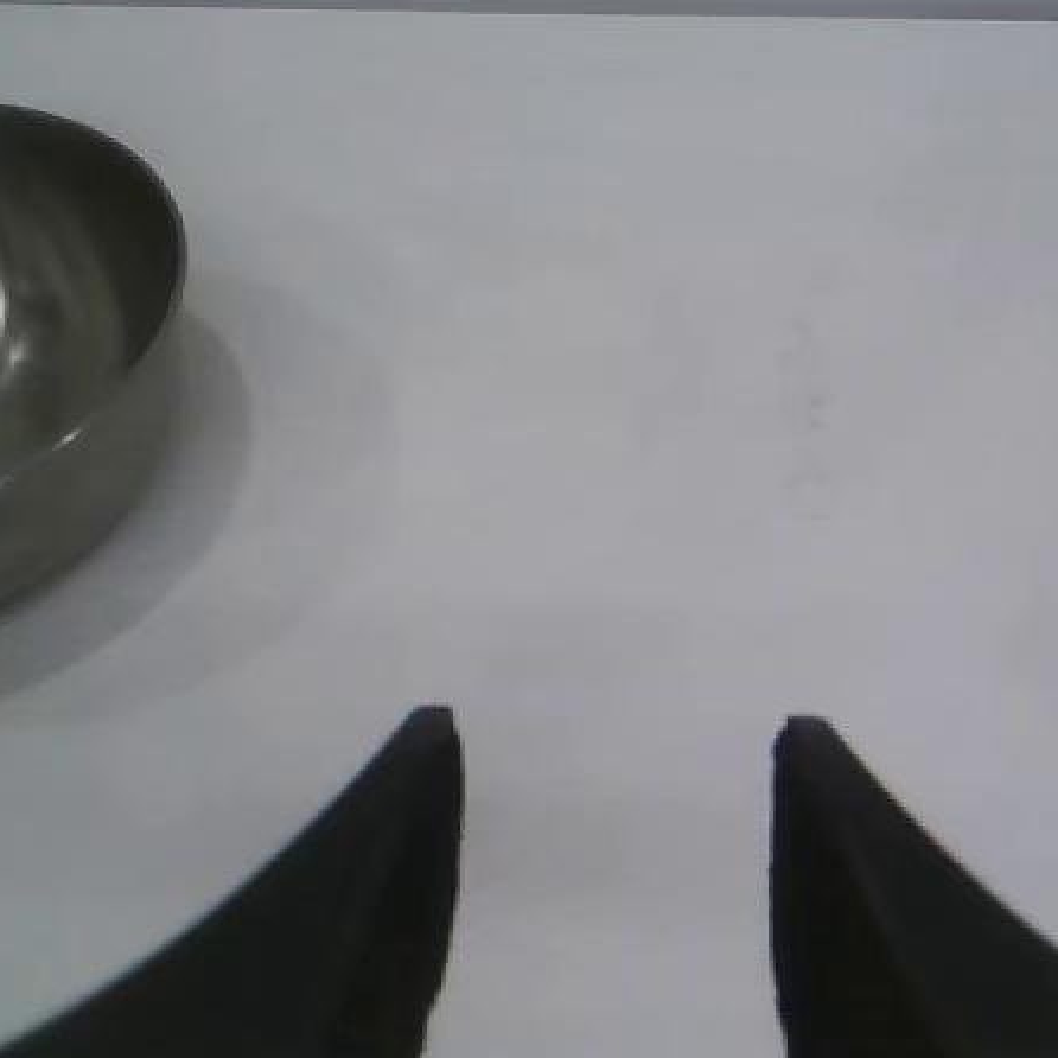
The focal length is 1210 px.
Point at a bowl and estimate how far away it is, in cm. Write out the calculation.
Location: (22, 240)
Edge pixels: (23, 110), (23, 591)
Span in pixels = 591 - 110 = 481 px
Physical span ~ 10.5 cm
Distance from the camera = focal length * physical span / span in pixels = 1210 * 10.5 / 481 = 26.4 cm
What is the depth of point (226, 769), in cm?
23.4
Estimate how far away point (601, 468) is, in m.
0.282
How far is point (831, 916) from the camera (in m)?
0.097
